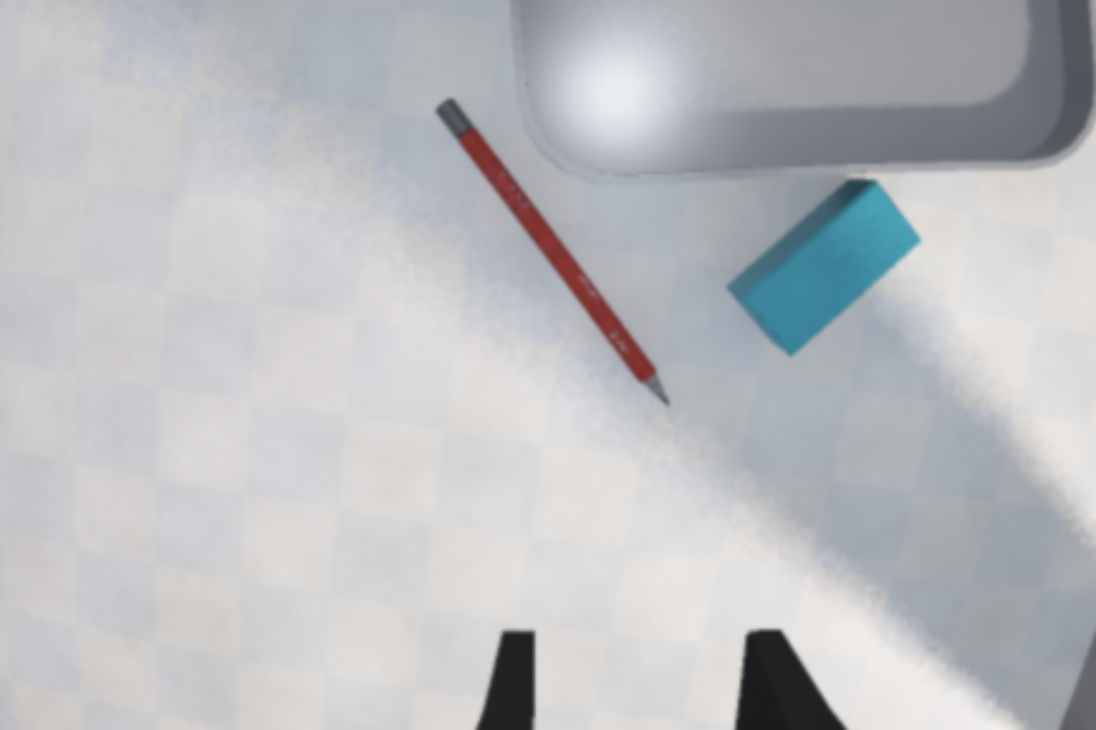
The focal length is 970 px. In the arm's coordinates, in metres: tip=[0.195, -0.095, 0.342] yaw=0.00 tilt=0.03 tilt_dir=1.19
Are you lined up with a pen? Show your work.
Pen: at (551, 246)
Spot straight below the gripper: (561, 296)
Error right in the image ≈ -0.005 m
Error up in the image ≈ 0.020 m
Image right, in the arm's axes = (cos(yaw), sin(yaw)) = (cos(0.00), sin(0.00)) = (1.000, 0.000)
Image up, in the arm's axes = (-sin(yaw), cos(yaw)) = (0.000, 1.000)
Move = error right × image right + error up × image up = -0.005 × (1.000, 0.000) + 0.020 × (0.000, 1.000) = (-0.005, 0.020) m
New position = tip + move = (0.195, -0.095) + (-0.005, 0.020) = (0.190, -0.075) m
Distance to move = √((-0.005)² + 0.020²) = 0.021 m
Lined up (within 0.02 m)? 0.021 ≥ 0.02, so no
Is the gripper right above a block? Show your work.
Block: at (824, 263)
Spot straight below the gripper: (561, 296)
Error right in the image ≈ 0.093 m
Error up in the image ≈ 0.019 m
Image right, in the arm's axes = (cos(yaw), sin(yaw)) = (cos(0.00), sin(0.00)) = (1.000, 0.000)
Image up, in the arm's axes = (-sin(yaw), cos(yaw)) = (0.000, 1.000)
Move = error right × image right + error up × image up = 0.093 × (1.000, 0.000) + 0.019 × (0.000, 1.000) = (0.093, 0.019) m
New position = tip + move = (0.195, -0.095) + (0.093, 0.019) = (0.288, -0.076) m
Distance to move = √(0.093² + 0.019²) = 0.095 m
Lined up (within 0.02 m)? 0.095 ≥ 0.02, so no
